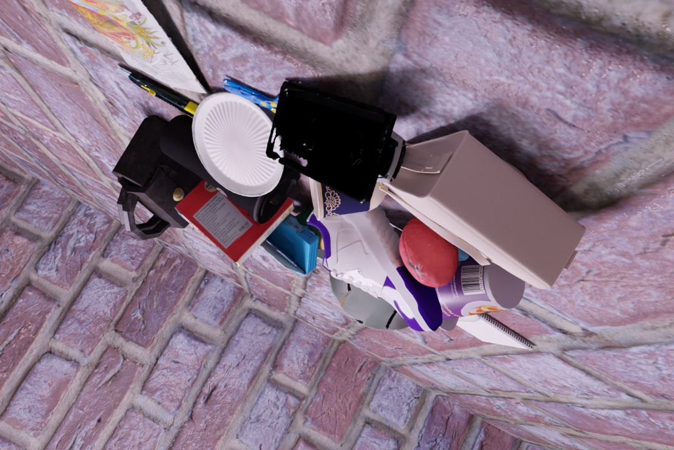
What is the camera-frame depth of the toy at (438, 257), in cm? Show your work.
Opposite edges: (400, 236), (454, 276)
True size across the view: about 8.7 cm
Size in the image = sqrt((454 - 400)^2 + (276 - 236)^2) = 67 px
Focal length: about 570 px
Depth = focal length * true size / size in the image = 570 * 8.7 / 67 = 74.0 cm
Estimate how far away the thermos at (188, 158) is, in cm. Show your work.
Opposite edges: (161, 136), (285, 200)
True size across the view: about 22.3 cm
Size in the image = sqrt((285 - 161)^2 + (200 - 136)^2) = 140 px
Depth = focal length * true size / size in the image = 570 * 22.3 / 140 = 90.8 cm
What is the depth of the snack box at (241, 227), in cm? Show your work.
Opposite edges: (203, 180), (268, 236)
True size across the view: about 14.6 cm
Size in the image = sqrt((268 - 203)^2 + (236 - 180)^2) = 86 px
Depth = focal length * true size / size in the image = 570 * 14.6 / 86 = 96.8 cm
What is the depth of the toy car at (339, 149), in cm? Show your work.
Opposite edges: (272, 121), (394, 159)
True size across the view: about 13.9 cm
Size in the image = sqrt((394 - 272)^2 + (159 - 121)^2) = 128 px
Depth = focal length * true size / size in the image = 570 * 13.9 / 128 = 61.9 cm
